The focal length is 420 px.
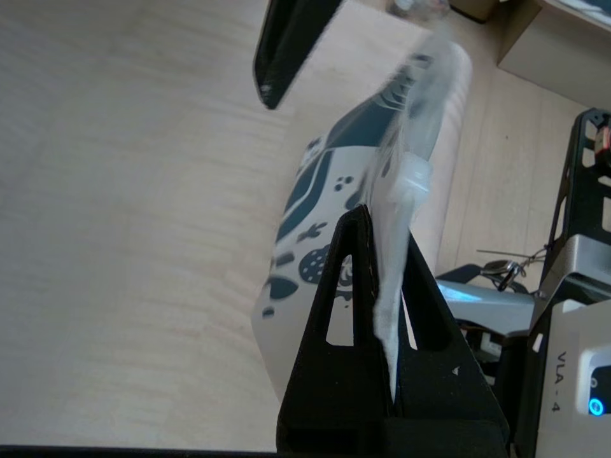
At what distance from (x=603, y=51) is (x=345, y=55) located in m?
1.220

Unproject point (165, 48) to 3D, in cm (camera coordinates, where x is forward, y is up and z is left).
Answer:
(29.8, 12.6, 9.8)

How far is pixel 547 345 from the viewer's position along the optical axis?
1.437 ft

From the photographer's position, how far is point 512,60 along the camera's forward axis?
1.297 meters

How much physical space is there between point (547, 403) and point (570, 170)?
30.2cm

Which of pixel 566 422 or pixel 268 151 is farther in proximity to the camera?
pixel 566 422

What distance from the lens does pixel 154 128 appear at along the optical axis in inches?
10.80

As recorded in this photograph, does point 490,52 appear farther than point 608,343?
Yes

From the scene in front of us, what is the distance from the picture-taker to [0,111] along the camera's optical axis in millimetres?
260

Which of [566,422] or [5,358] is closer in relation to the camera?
[5,358]

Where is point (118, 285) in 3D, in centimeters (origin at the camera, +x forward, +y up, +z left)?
(23.3, -3.1, 10.2)

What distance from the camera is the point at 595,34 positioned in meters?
1.110

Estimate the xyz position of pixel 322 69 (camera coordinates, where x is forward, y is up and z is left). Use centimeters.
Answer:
(31.3, 12.0, -1.2)

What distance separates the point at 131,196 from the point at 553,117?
145.8 centimetres

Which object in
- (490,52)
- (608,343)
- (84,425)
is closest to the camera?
(84,425)

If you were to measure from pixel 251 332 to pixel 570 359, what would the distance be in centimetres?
34.5

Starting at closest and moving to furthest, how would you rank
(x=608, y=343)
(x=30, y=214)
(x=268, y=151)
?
(x=30, y=214) → (x=268, y=151) → (x=608, y=343)

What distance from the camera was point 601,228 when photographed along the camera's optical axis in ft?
1.589

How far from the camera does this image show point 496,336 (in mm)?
810

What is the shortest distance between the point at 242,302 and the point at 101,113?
15.1 centimetres

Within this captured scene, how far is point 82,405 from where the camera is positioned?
207 mm

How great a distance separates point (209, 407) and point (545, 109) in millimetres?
1487

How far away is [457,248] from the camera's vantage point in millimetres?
1078
